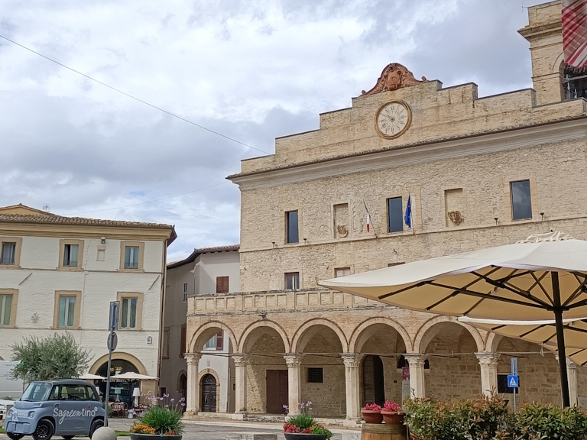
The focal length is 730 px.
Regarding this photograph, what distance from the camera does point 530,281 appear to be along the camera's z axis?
9.27 meters

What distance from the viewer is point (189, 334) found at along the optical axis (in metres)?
31.4

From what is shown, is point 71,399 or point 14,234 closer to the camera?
point 71,399

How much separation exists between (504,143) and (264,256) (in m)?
11.4

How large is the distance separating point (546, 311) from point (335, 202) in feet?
71.2

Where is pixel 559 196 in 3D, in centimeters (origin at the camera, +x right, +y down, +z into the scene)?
(947, -83, 2648)

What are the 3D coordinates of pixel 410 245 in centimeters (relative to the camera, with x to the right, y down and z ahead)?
(461, 101, 2923)

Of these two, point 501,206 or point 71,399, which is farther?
point 501,206

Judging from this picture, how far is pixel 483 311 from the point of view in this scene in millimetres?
9650

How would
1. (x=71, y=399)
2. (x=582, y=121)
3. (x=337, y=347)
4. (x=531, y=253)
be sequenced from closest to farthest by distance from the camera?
(x=531, y=253) < (x=71, y=399) < (x=582, y=121) < (x=337, y=347)

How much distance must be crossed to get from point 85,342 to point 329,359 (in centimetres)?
1146

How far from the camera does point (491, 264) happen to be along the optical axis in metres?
6.75

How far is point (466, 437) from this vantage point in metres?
7.38

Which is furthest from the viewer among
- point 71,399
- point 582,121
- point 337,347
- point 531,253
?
point 337,347

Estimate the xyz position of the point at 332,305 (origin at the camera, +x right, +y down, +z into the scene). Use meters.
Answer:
(1.49, 3.33, 28.47)

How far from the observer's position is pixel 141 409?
30588mm

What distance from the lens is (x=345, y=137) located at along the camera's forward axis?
31578 mm

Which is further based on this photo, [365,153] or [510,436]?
[365,153]

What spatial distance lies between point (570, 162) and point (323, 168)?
397 inches

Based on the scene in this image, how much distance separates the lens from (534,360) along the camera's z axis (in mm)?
26999

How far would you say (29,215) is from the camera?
38177 millimetres

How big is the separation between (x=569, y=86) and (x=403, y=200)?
1077 centimetres

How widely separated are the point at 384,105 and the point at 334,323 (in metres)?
9.38
